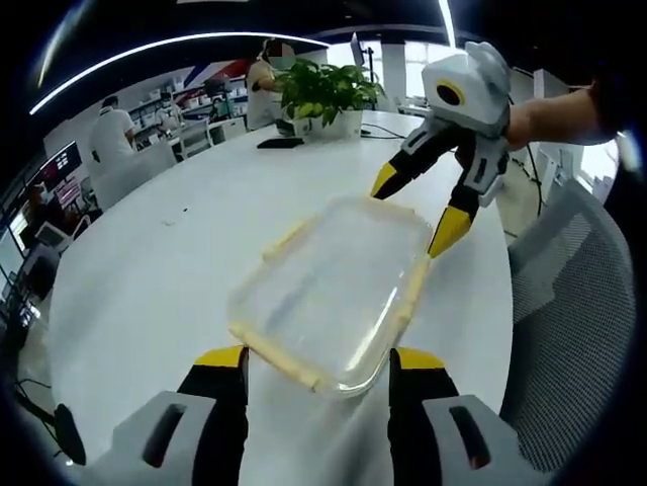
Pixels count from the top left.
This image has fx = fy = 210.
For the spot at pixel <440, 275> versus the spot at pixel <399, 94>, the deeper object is the spot at pixel <399, 94>.
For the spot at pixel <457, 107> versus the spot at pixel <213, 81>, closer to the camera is the spot at pixel <457, 107>.
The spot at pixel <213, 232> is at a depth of 0.3 m.
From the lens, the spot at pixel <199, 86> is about 3.5 m away.
